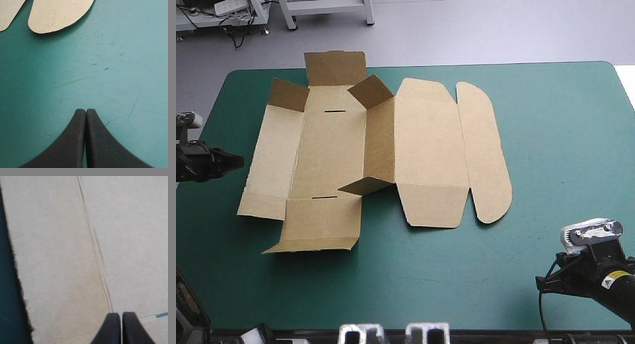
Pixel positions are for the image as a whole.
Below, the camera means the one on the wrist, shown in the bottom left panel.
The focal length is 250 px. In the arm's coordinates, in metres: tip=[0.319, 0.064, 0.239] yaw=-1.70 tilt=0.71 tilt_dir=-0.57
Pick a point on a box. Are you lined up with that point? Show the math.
Box: at (151, 247)
Spot straight below the gripper: (70, 334)
Error right in the picture ≈ 0.105 m
Error up in the picture ≈ 0.108 m
Picture right, in the arm's axes = (cos(yaw), sin(yaw)) = (cos(-1.70), sin(-1.70)) = (-0.129, -0.992)
Picture up, in the arm's axes = (-sin(yaw), cos(yaw)) = (0.992, -0.129)
Move = error right * picture right + error up * picture up = 0.105 * (-0.129, -0.992) + 0.108 * (0.992, -0.129) = (0.094, -0.118) m
Goal = tip + move = (0.319, 0.064) + (0.094, -0.118) = (0.413, -0.054) m
Length of the move = sqrt(0.094^2 + (-0.118)^2) = 0.151 m
Lined up (within 0.02 m)? 0.151 >= 0.02, so no
